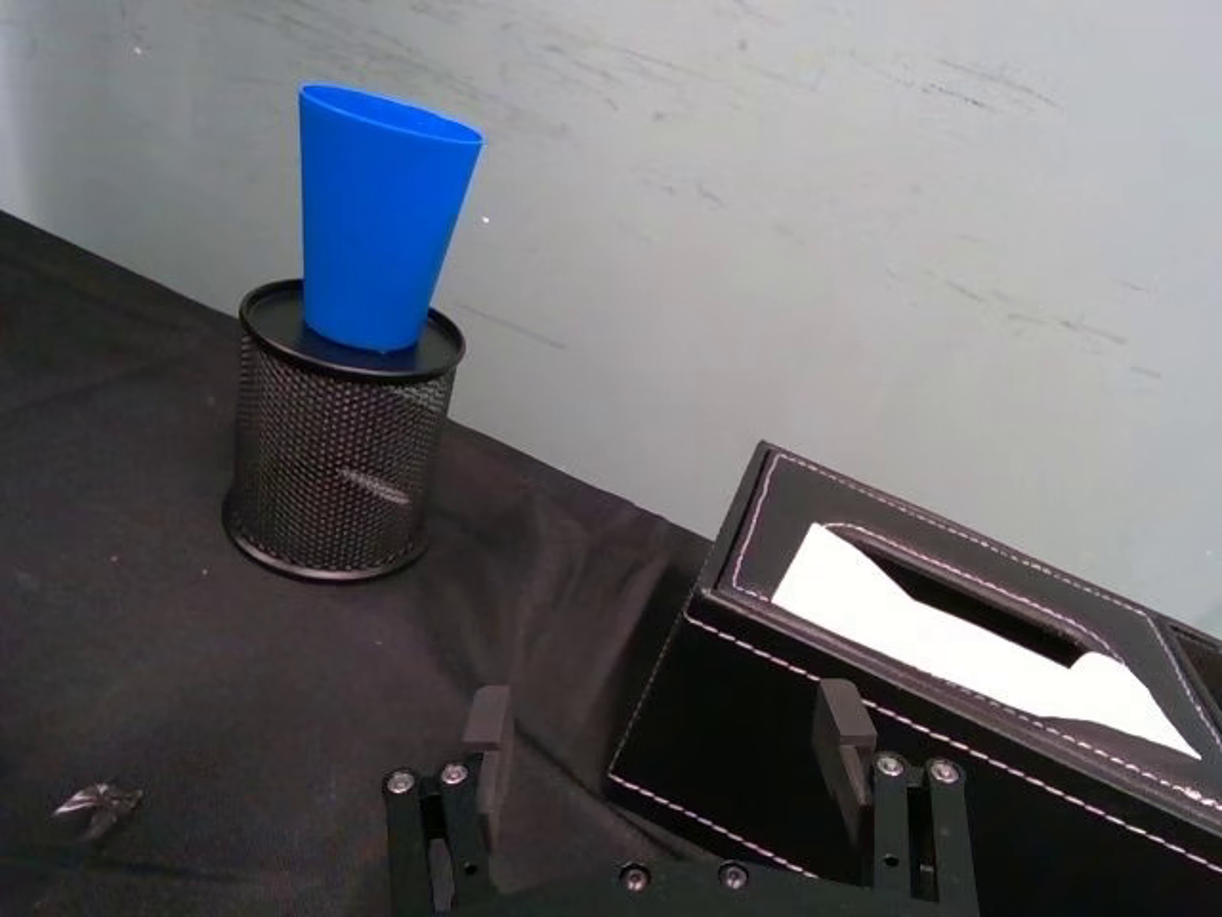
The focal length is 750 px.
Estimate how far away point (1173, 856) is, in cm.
20.1
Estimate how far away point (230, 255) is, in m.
0.819
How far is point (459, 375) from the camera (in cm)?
78.8
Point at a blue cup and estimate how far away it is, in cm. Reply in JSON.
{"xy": [388, 167], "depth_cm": 24.1}
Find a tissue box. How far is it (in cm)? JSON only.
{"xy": [1096, 820], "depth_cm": 20.3}
